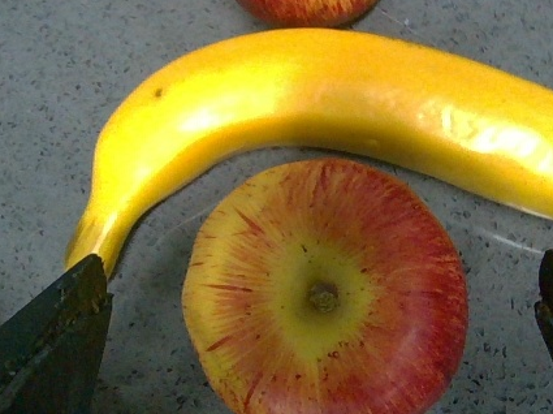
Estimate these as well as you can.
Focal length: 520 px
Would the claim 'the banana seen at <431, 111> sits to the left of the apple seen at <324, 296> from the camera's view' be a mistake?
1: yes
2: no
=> 1
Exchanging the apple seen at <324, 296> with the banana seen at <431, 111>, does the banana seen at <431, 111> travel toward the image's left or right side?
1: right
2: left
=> 2
